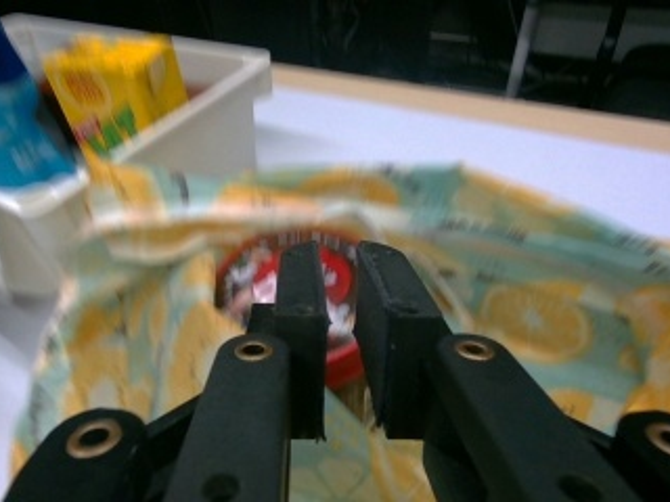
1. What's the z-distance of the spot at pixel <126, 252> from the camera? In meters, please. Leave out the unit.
0.174
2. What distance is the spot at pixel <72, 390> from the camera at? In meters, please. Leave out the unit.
0.174
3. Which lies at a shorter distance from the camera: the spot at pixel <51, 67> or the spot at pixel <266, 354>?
spot at pixel <266, 354>
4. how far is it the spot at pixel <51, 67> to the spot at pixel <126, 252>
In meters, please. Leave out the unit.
0.143
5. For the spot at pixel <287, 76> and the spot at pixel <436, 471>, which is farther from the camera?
spot at pixel <287, 76>
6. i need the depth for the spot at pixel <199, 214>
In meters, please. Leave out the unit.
0.175
